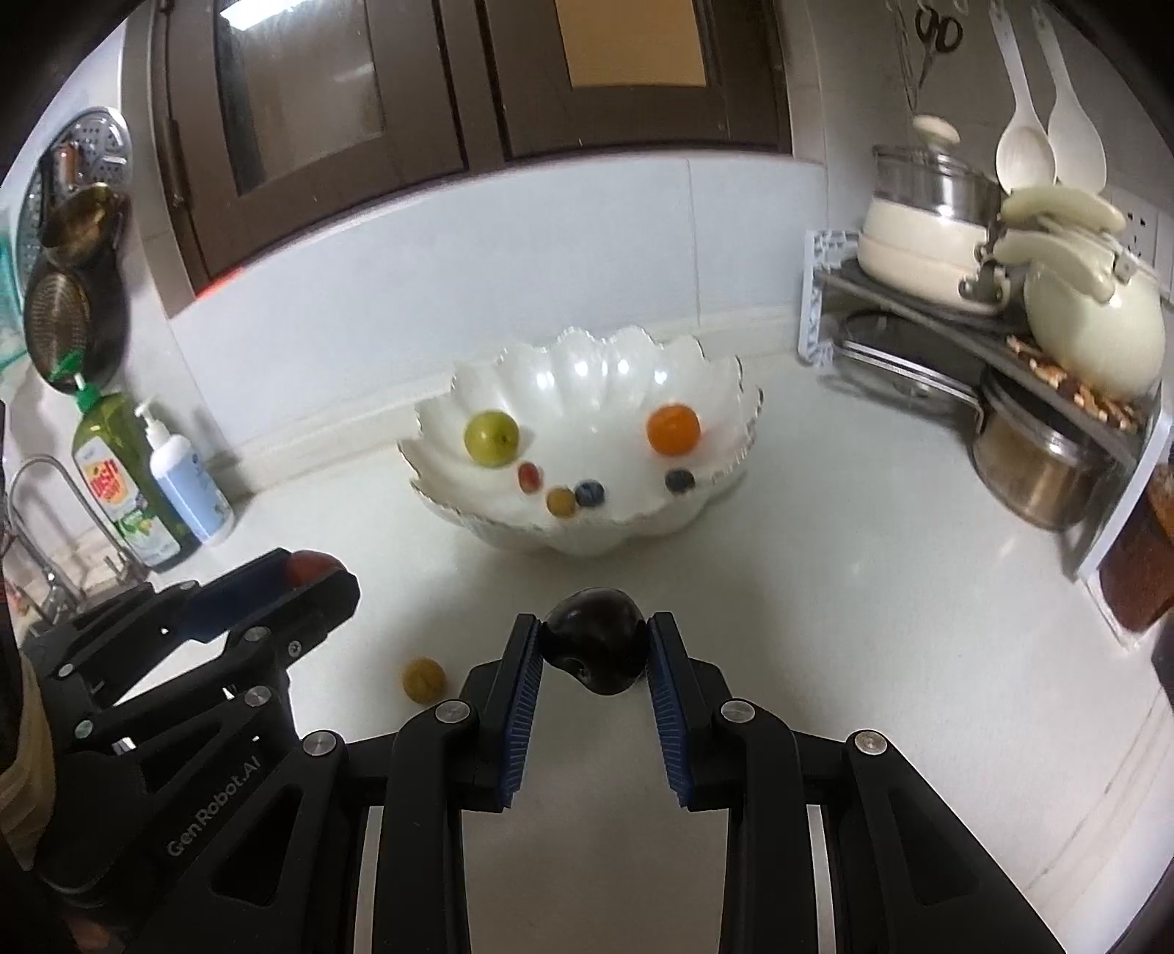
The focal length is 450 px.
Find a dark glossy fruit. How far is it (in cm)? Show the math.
Pixel: (593, 637)
Endpoints: (573, 676), (627, 595)
Span in the image = √((627 - 573)² + (676 - 595)²) = 97 px
Physical span ≈ 2.6 cm
Depth = focal length × physical span / span in the image = 450 × 2.6 / 97 = 12.1 cm
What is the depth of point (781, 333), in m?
0.499
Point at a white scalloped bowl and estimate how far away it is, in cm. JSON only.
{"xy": [580, 398], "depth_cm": 44.6}
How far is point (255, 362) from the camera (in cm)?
37.6
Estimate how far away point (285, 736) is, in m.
0.068
